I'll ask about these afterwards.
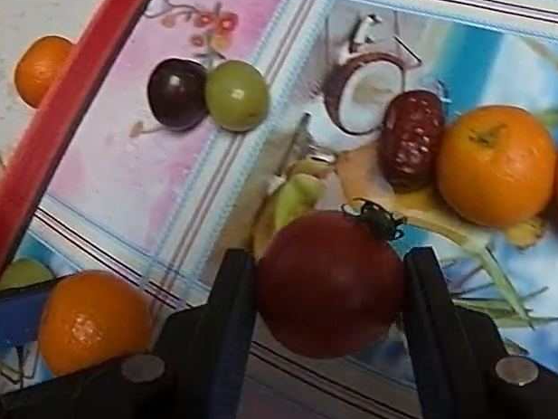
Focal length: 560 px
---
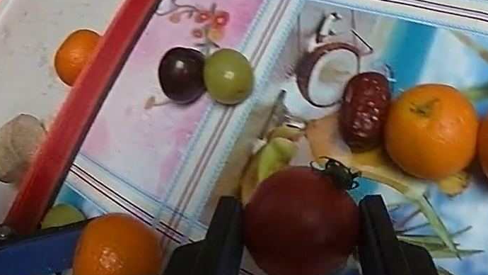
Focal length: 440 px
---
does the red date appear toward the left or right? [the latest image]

Right.

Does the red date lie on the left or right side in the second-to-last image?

Right.

